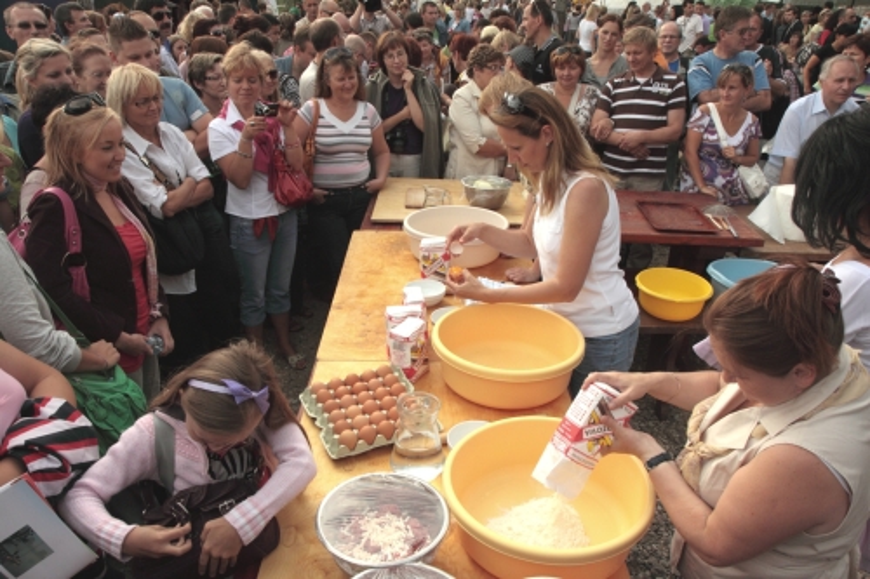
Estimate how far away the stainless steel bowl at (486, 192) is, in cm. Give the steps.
Edges: (461, 183), (511, 183)
True size ≈ 30.2 cm
Size in pixels = 511 − 461 = 50 px
Focal length ≈ 580 px
Depth = focal length × true size ÷ size in pixels = 580 × 30.2 ÷ 50 = 350.3 cm
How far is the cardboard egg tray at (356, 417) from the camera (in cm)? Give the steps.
Edges: (306, 414), (413, 386)
True size ≈ 32.9 cm
Size in pixels = √((413 − 306)² + (414 − 386)²) = 111 px
Depth = focal length × true size ÷ size in pixels = 580 × 32.9 ÷ 111 = 171.9 cm
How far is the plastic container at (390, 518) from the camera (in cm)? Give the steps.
Edges: (316, 524), (449, 524)
True size ≈ 33.1 cm
Size in pixels = 449 − 316 = 133 px
Depth = focal length × true size ÷ size in pixels = 580 × 33.1 ÷ 133 = 144.3 cm
